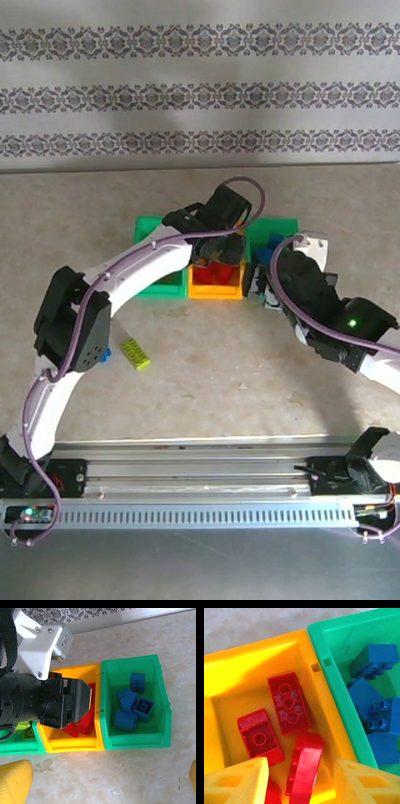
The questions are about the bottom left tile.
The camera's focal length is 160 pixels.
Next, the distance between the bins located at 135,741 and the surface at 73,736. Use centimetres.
13.5 centimetres
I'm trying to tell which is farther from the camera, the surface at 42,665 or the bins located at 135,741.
the bins located at 135,741
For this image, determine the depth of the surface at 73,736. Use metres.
0.350 metres
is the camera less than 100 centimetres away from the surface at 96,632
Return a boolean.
true
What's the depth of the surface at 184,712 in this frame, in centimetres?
33.0 centimetres
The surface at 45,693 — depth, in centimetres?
19.5 centimetres
